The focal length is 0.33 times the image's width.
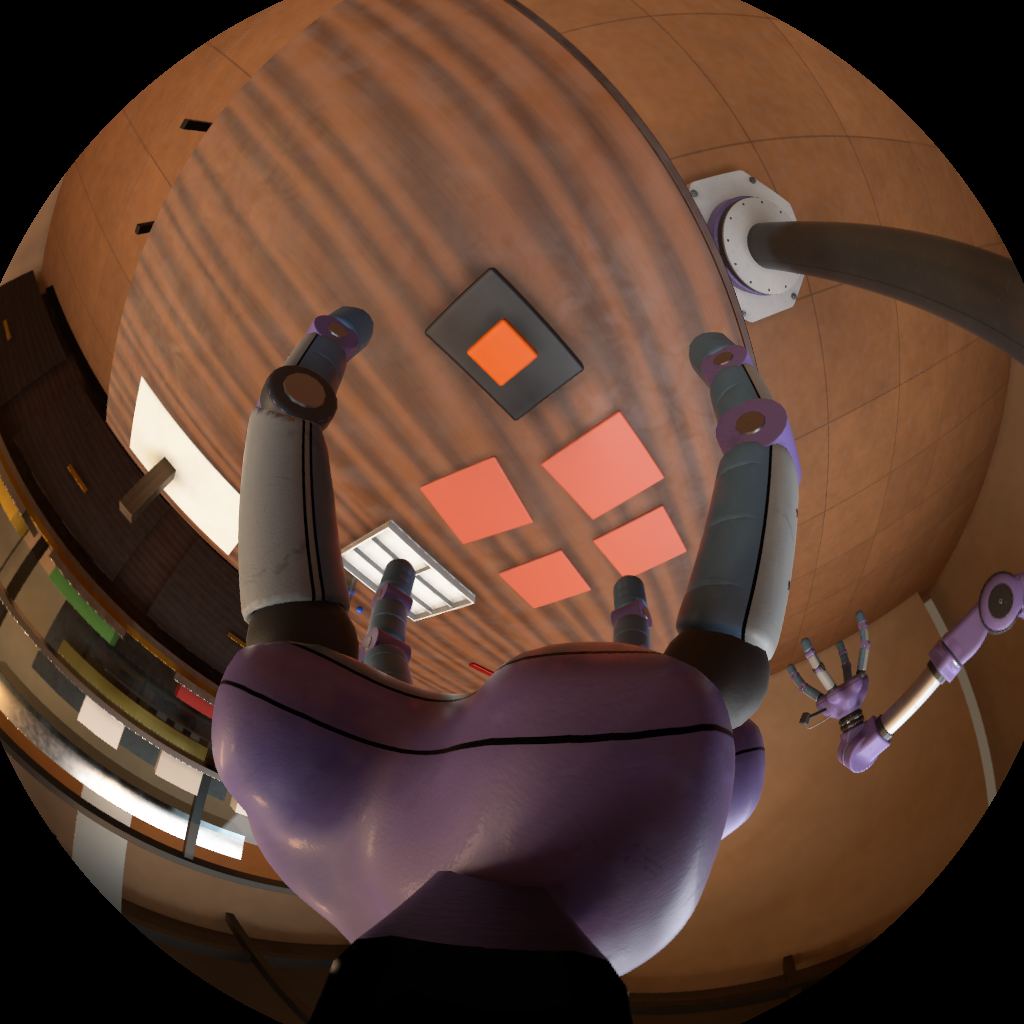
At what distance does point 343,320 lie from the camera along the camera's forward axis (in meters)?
0.10

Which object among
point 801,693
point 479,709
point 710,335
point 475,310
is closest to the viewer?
point 479,709

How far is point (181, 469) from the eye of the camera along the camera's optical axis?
415 mm

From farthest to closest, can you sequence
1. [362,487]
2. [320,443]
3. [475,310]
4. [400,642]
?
[362,487], [475,310], [400,642], [320,443]

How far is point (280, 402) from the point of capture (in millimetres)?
65

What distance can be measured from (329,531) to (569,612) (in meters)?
0.56

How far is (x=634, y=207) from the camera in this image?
0.20 meters

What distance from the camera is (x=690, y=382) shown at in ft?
1.00

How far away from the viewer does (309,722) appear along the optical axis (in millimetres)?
34

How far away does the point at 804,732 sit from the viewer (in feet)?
6.96

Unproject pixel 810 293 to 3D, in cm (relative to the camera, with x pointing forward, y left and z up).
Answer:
(69.7, -109.0, 79.8)

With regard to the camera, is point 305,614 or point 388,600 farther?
point 388,600

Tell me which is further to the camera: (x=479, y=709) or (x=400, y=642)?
(x=400, y=642)

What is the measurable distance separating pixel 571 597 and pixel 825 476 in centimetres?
164.4

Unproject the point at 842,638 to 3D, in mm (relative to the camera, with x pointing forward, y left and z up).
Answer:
(2405, -3887, -1488)

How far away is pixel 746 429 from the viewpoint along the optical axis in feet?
0.23

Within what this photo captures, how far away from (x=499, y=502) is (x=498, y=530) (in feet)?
0.16

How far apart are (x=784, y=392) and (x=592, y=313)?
1.26 meters

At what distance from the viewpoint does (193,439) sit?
37.8cm

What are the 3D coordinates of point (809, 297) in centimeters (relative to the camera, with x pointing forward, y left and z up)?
(70.9, -108.8, 78.5)

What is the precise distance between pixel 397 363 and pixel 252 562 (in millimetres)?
321

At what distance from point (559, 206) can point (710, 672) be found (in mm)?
336

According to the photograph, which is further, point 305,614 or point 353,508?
point 353,508
